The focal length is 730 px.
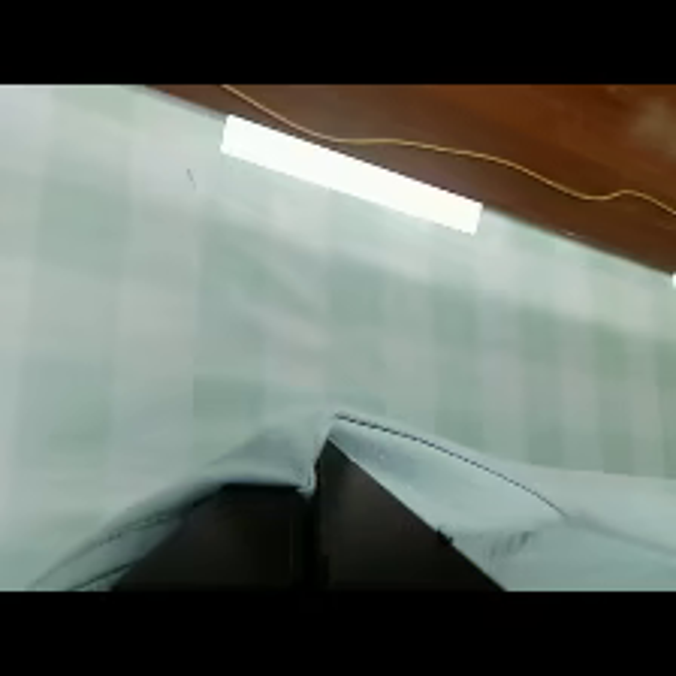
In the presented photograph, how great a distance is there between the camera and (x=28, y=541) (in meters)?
0.296

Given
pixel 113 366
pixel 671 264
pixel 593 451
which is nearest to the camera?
pixel 113 366

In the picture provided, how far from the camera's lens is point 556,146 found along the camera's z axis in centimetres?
55.4

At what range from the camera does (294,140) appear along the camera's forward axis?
1.370ft

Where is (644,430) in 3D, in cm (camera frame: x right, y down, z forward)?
(24.7, 6.0, 54.4)

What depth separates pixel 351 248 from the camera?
0.424 meters

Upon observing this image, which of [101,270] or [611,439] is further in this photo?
[611,439]

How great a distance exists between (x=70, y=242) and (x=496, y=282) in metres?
0.280

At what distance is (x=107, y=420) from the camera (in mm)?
326

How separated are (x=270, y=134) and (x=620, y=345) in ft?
1.037

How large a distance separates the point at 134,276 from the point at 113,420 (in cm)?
7.1

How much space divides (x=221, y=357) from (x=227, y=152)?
11.4 centimetres

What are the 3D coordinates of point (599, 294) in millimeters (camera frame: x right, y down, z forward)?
(214, -42, 546)

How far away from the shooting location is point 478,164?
1.641 feet

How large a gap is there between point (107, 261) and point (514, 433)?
10.86 inches

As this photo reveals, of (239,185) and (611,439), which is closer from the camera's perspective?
(239,185)

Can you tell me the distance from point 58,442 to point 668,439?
456 mm

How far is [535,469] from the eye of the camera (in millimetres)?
454

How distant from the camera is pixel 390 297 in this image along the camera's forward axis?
0.433m

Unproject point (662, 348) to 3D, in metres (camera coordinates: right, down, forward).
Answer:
(0.278, -0.001, 0.581)

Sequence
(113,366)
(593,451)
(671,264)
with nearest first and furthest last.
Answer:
(113,366)
(593,451)
(671,264)

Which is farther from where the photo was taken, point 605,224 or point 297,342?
point 605,224

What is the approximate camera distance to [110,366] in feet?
1.089
